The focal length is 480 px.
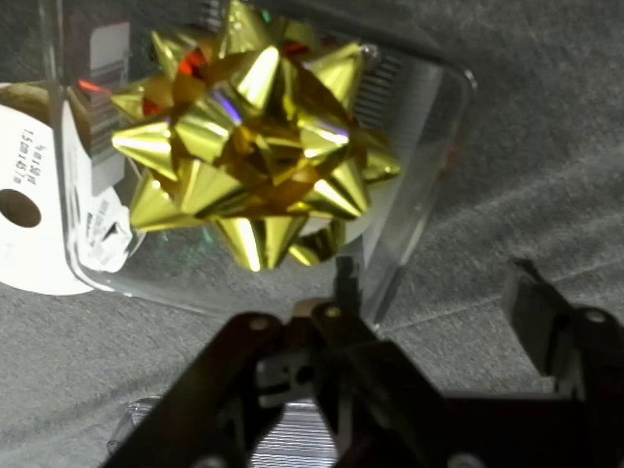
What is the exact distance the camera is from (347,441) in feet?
0.343

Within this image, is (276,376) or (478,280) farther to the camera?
(478,280)

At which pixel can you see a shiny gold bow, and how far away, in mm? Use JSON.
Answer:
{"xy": [261, 143], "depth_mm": 122}

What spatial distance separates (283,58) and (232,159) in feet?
0.097

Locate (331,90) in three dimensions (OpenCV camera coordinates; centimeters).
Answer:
(0.6, -4.1, 13.6)

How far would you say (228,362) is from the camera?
10.3cm

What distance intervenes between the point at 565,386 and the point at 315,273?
0.149m

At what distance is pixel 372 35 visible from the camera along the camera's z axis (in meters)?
0.172

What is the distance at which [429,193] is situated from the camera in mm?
208

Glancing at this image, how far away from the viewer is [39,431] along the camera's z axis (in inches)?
14.36

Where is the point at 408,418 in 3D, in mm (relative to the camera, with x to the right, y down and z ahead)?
(16, 31, 78)

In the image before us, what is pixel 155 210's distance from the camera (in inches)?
5.28

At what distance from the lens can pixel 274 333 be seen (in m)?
0.114

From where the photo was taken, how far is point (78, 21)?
19.3 centimetres

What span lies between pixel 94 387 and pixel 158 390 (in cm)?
4.4

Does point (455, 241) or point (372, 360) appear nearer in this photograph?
point (372, 360)

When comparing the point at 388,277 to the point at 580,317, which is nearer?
the point at 580,317

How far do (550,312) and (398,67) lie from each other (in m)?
0.104
